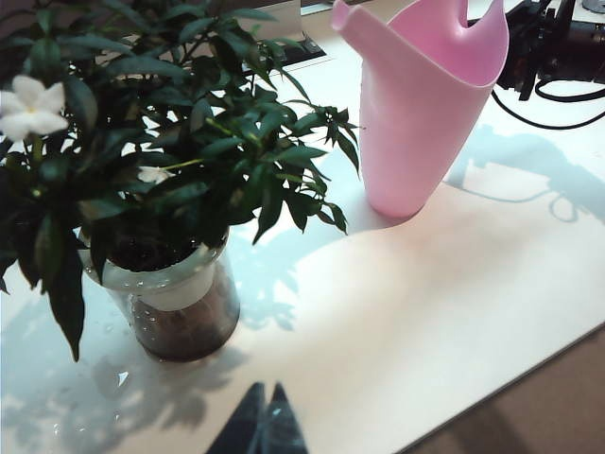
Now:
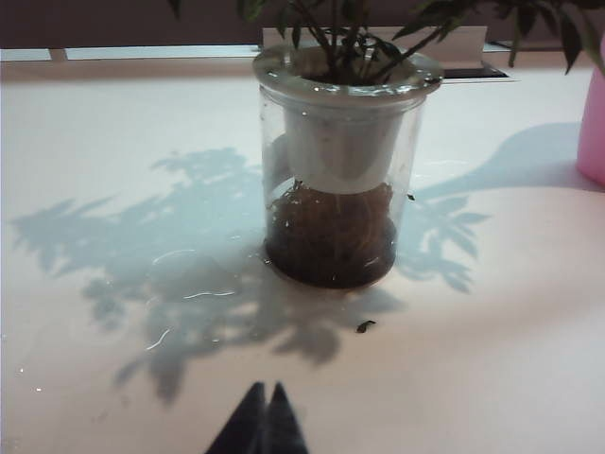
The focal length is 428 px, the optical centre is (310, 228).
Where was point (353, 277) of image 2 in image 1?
[208, 347]
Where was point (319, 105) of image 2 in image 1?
[139, 291]
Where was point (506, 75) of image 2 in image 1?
[324, 52]
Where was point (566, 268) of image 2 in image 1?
[357, 285]
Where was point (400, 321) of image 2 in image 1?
[247, 371]
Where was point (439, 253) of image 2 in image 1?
[272, 297]
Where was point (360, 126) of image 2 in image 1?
[175, 288]
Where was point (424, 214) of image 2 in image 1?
[259, 258]
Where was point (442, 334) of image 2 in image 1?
[275, 373]
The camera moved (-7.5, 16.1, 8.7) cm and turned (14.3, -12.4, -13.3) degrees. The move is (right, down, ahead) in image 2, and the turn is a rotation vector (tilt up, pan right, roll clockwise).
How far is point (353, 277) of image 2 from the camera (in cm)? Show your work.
In image 1: (208, 347)
Lens distortion: small
Corrected for the turn = (208, 347) rotated by (-14.3, 12.4, 13.3) degrees = (258, 447)
Disparity in y = 447 - 277 = 170 px
Pixels from centre = 447 - 228 = 219 px
Depth = (focal length · move down - pixels from centre · move ahead) / disparity = (428 · 16.1 - 219 · 8.7) / 170 = (6890.8 - 1905.3) / 170 = 4985.5 / 170 = 29.3 cm
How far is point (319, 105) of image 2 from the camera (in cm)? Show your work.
In image 1: (139, 291)
Lens distortion: small
Corrected for the turn = (139, 291) rotated by (-14.3, 12.4, 13.3) degrees = (210, 367)
Disparity in y = 367 - 105 = 262 px
Pixels from centre = 367 - 228 = 139 px
Depth = (focal length · move down - pixels from centre · move ahead) / disparity = (428 · 16.1 - 139 · 8.7) / 262 = (6890.8 - 1209.3) / 262 = 5681.5 / 262 = 21.7 cm
